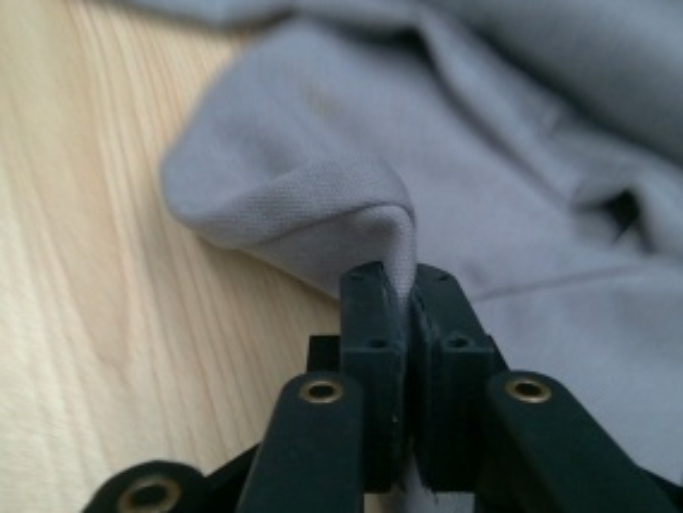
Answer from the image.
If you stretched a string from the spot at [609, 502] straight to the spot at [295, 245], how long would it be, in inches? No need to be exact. 3 in
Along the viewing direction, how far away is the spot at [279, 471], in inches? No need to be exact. 2 in
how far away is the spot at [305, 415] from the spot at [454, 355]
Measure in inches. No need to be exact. 1 in
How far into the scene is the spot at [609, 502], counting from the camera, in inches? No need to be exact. 2 in
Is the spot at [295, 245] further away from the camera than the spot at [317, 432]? Yes
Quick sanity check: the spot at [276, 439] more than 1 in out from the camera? Yes
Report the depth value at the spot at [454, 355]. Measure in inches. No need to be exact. 3 in
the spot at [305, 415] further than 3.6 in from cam No
